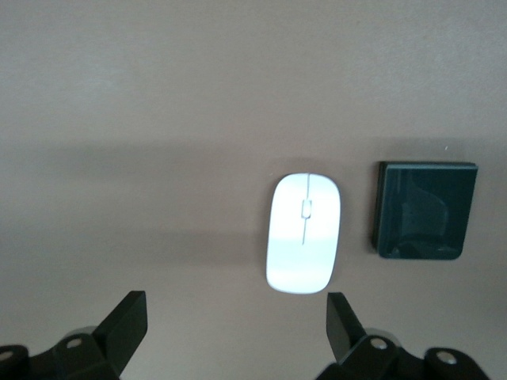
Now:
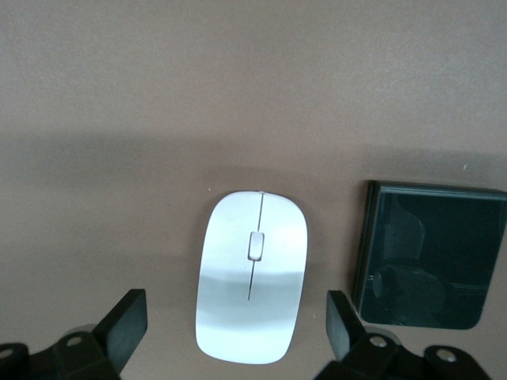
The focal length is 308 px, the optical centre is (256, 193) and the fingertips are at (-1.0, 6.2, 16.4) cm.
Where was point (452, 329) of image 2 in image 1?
[442, 260]
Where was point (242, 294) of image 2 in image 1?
[298, 242]
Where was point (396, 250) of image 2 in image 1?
[400, 208]
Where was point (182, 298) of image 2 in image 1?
[254, 253]
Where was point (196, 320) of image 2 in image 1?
[267, 265]
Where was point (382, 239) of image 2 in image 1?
[390, 201]
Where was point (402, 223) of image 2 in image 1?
[403, 189]
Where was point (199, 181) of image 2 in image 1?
[262, 170]
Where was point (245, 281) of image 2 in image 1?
[300, 233]
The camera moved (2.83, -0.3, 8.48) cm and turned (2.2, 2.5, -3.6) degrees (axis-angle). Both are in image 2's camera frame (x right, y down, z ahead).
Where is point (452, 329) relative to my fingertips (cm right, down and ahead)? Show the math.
In image 1: (442, 260)
Lens distortion: small
Corrected for the turn = (442, 260) rotated by (-2.2, -2.5, 3.6) degrees = (421, 282)
Parallax in y = 282 - 329 = -47 px
Pixels from centre = 282 - 193 = 89 px
Depth = (focal length · move down - pixels from centre · move ahead) / parallax = (308 · (-0.3) - 89 · 8.48) / (-47) = (-92.4 - 754.72) / (-47) = -847.12 / (-47) = 18.0 cm
Right of the camera ≈ 11.6 cm
Down from the camera ≈ 8.1 cm
From the fingertips = (right, down, depth) - fingertips = (11.6, 8.1, 18.0) - (-1.0, 6.2, 16.4) = (12.6, 1.9, 1.6) cm
Would closing now pinch that exact spot? no
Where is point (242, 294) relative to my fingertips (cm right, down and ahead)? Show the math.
In image 1: (298, 242)
Lens distortion: small
Corrected for the turn = (298, 242) rotated by (-2.2, -2.5, 3.6) degrees = (281, 256)
Parallax in x = 281 - 242 = 39 px
Pixels from centre = 281 - 256 = 25 px
Depth = (focal length · move right - pixels from centre · move ahead) / parallax = (308 · 2.83 - 25 · 8.48) / 39 = (871.64 - 212) / 39 = 659.64 / 39 = 16.9 cm
Right of the camera = (x - centre x) · depth / focal length = (242 - 256) · 16.9 / 308 = -0.8 cm
Down from the camera = (y - centre y) · depth / focal length = (294 - 193) · 16.9 / 308 = 5.5 cm
From the fingertips = (right, down, depth) - fingertips = (-0.8, 5.5, 16.9) - (-1.0, 6.2, 16.4) = (0.2, -0.7, 0.5) cm
Would closing now pinch that exact spot? maybe
